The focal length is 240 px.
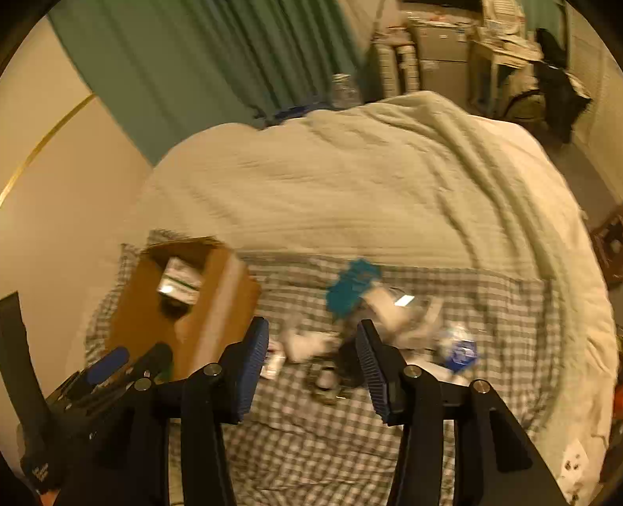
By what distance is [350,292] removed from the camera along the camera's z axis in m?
0.366

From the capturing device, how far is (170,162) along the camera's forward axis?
2.359ft

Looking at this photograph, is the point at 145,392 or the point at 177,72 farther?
the point at 177,72

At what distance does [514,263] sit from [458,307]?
0.146m

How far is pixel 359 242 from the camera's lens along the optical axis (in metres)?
0.405

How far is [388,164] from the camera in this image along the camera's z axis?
49.3cm

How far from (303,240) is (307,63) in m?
2.059

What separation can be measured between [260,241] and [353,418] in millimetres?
349

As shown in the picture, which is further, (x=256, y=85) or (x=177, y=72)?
(x=256, y=85)

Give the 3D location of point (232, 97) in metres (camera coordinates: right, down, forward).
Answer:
(-0.578, -1.142, 1.443)

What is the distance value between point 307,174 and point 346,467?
0.572 metres

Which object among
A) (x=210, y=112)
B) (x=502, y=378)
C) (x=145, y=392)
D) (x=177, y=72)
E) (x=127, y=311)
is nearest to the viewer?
(x=145, y=392)

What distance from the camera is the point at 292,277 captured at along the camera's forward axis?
0.427 m

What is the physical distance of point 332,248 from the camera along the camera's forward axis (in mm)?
419

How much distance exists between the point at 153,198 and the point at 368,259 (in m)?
0.664

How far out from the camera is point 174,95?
985 millimetres

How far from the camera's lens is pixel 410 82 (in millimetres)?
1412

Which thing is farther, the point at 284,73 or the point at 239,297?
the point at 284,73

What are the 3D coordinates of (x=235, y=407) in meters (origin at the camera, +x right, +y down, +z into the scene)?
(-0.024, 0.049, 0.064)

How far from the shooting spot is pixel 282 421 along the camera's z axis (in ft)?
0.913

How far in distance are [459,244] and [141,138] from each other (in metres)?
1.252

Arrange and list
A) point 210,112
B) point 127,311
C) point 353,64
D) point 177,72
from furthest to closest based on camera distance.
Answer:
point 353,64, point 210,112, point 177,72, point 127,311

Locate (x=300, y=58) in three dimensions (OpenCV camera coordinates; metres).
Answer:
(-0.098, -1.701, 1.620)
